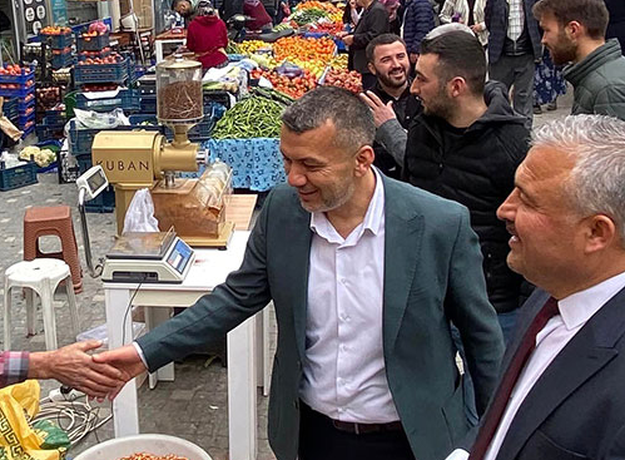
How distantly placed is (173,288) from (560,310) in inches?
102

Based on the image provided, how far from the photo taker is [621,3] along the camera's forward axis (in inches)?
437

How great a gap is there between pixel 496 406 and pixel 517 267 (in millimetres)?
313

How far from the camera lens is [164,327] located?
290 centimetres

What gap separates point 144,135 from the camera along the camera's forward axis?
4409mm

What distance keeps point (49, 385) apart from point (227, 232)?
1.55m

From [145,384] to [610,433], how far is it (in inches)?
158

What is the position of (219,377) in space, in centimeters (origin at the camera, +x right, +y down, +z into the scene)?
(-57, 91, 523)

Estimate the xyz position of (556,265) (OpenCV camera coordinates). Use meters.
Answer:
(0.47, 0.07, 1.65)

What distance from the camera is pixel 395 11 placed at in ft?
45.8

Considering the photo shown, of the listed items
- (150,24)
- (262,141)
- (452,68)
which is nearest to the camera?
(452,68)

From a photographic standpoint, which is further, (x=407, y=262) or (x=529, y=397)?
(x=407, y=262)

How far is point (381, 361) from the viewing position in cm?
265

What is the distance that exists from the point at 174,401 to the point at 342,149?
283 cm

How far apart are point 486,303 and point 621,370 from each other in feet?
3.98

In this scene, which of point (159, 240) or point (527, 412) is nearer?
point (527, 412)

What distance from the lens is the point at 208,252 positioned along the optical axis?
445 centimetres

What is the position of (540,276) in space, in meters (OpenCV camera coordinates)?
(0.45, 0.09, 1.68)

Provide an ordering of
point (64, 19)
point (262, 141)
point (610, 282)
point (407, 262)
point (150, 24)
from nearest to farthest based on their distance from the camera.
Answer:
1. point (610, 282)
2. point (407, 262)
3. point (262, 141)
4. point (64, 19)
5. point (150, 24)

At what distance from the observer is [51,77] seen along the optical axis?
456 inches

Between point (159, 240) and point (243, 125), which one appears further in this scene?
point (243, 125)

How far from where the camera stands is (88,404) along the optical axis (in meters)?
4.78

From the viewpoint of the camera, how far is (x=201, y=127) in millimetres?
8478
